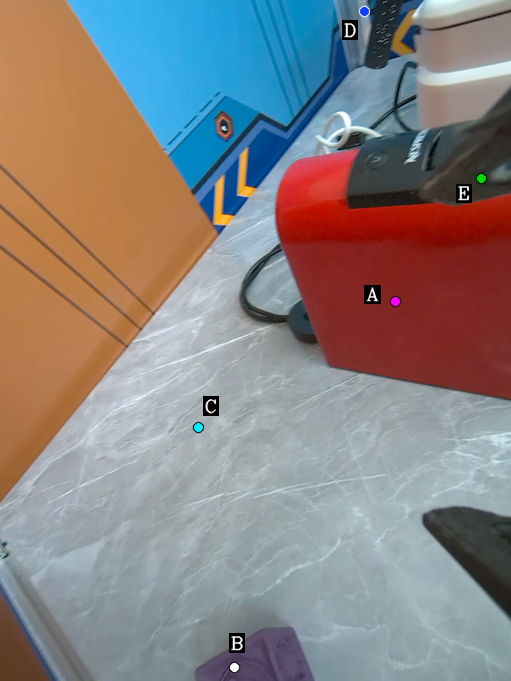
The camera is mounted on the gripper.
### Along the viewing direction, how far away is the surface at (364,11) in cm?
79.5

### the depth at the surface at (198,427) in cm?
41.0

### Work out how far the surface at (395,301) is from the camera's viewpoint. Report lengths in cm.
27.0

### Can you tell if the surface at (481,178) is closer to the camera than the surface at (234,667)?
yes

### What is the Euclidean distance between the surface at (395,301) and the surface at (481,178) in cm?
19.0

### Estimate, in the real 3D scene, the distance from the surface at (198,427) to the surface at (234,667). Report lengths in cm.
22.7

